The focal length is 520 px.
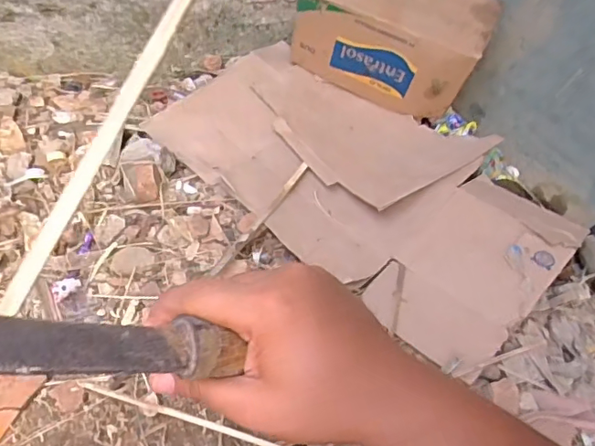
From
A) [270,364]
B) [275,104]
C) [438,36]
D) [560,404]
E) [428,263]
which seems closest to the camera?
[270,364]

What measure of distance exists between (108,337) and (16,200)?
87.7 cm

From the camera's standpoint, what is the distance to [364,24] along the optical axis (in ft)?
3.881

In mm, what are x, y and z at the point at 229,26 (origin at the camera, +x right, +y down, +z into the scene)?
(-183, -523, 1413)

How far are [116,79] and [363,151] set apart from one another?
2.221 feet

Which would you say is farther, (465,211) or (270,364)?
(465,211)

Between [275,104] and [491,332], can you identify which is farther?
[275,104]

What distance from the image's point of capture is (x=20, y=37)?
1283mm

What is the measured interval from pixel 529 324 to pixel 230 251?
22.22 inches

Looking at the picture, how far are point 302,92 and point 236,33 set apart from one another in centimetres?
29.5

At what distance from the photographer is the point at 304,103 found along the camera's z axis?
1.279 metres

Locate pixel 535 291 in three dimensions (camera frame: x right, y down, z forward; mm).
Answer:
(430, 125, 978)

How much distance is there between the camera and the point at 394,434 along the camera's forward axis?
26.3 cm

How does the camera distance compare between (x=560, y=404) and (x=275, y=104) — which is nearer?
(x=560, y=404)

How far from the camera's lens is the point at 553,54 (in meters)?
1.235

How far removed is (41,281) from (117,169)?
12.03 inches

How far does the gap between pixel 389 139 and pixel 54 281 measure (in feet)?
2.537

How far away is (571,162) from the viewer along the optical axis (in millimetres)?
1154

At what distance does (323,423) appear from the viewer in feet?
0.866

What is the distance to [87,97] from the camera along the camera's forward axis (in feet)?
4.314

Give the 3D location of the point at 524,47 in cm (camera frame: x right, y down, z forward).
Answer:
(54.1, -41.9, 131.3)

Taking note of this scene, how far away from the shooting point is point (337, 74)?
1.299 meters

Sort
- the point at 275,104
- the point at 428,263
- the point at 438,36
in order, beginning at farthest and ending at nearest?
the point at 275,104
the point at 438,36
the point at 428,263
